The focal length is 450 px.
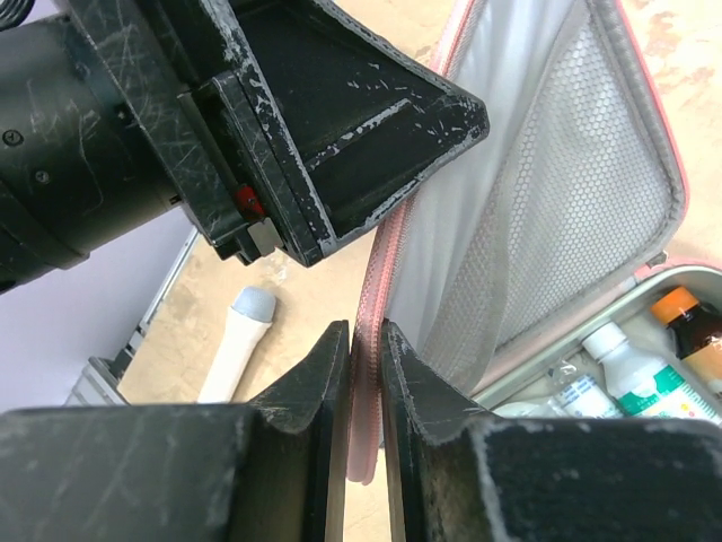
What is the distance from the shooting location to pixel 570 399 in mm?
342

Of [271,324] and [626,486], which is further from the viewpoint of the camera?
[271,324]

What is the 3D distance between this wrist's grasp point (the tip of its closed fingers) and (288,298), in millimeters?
370

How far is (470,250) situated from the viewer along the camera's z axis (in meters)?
0.190

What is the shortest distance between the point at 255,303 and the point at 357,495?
0.714 ft

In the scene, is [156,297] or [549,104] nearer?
[549,104]

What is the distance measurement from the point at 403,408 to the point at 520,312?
19.3 cm

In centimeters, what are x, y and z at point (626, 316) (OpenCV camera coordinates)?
(19.1, 2.9, 32.8)

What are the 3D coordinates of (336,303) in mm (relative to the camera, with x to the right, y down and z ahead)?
(-36, 27, 480)

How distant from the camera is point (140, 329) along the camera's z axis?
2.072 ft

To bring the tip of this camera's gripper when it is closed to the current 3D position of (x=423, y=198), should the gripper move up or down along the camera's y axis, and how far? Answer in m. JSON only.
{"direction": "up", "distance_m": 0.045}

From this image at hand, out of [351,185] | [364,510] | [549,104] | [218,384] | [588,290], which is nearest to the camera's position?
[351,185]

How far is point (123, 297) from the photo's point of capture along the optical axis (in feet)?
2.036

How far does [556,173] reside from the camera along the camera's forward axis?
8.36 inches

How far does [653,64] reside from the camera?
39.6 centimetres

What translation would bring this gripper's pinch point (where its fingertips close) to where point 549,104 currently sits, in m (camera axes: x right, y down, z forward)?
(0.081, -0.094, 0.045)

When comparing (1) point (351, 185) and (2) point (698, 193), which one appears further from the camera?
(2) point (698, 193)

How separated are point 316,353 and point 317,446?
1.69 inches

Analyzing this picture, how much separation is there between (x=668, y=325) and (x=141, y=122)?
1.161 ft

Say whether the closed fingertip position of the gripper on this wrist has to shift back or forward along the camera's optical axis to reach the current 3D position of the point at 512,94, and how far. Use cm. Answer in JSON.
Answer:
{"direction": "forward", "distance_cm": 1.9}

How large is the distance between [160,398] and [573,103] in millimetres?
556

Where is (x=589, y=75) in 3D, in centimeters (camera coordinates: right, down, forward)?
(9.9, -9.2, 19.8)

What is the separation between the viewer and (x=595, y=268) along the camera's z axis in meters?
0.260

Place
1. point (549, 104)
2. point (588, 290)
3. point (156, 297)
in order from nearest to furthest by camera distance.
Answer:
point (549, 104)
point (588, 290)
point (156, 297)

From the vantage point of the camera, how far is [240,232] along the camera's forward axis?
0.376 ft

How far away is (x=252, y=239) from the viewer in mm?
116

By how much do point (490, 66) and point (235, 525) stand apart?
16.8cm
